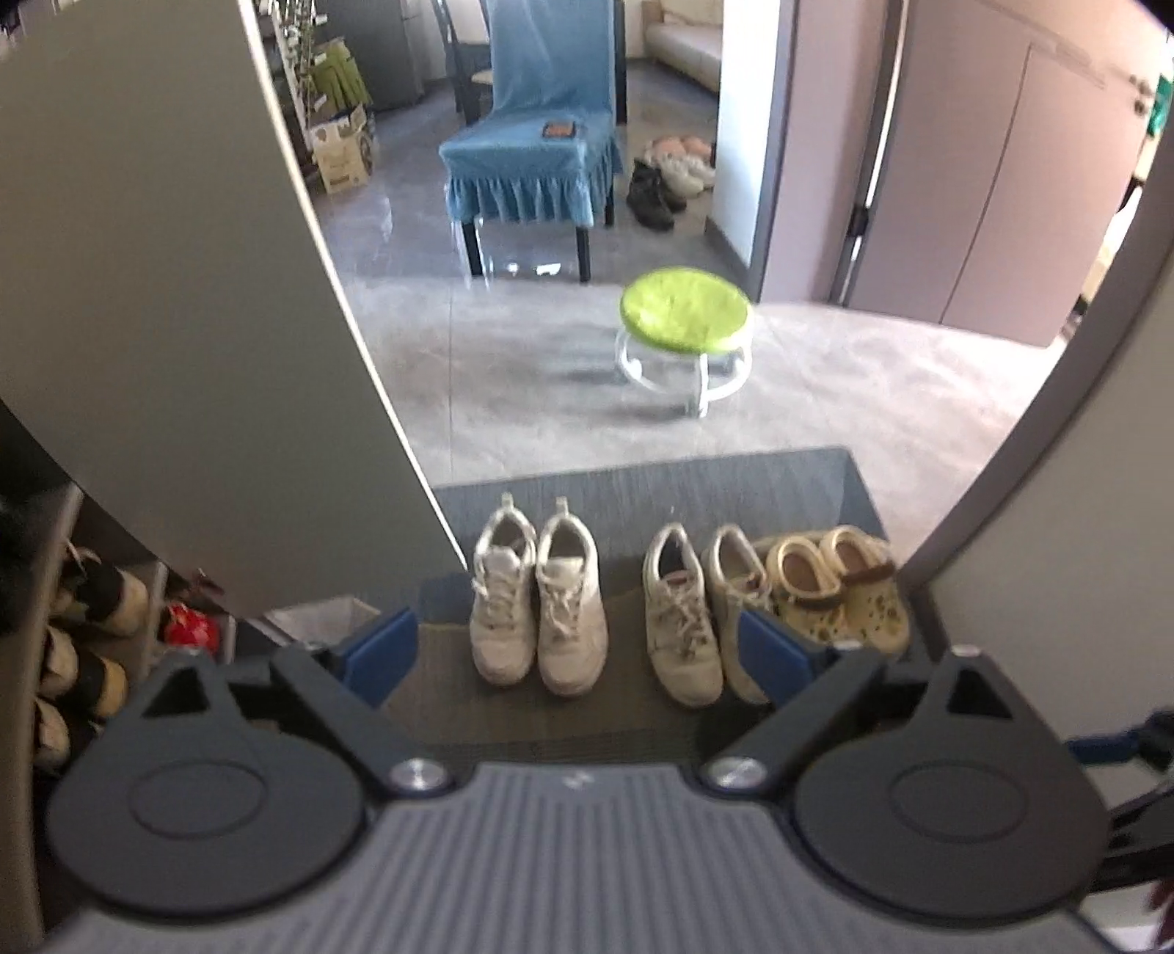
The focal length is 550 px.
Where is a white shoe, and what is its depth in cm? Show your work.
Location: (682, 647)
Edge pixels: (646, 623), (707, 611)
Size in pixels = √((707 − 646)² + (623 − 611)²) = 62 px
Actual size ≈ 9.3 cm
Distance from the camera = focal length × actual size / size in pixels = 550 × 9.3 / 62 = 82.5 cm
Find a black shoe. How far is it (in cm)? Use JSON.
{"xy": [646, 197], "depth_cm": 161.6}
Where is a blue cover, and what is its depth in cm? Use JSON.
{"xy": [552, 48], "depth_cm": 114.6}
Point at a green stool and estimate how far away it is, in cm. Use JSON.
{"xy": [690, 312], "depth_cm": 103.9}
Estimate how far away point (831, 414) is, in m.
1.12
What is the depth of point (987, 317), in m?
1.27
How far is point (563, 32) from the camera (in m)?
1.10
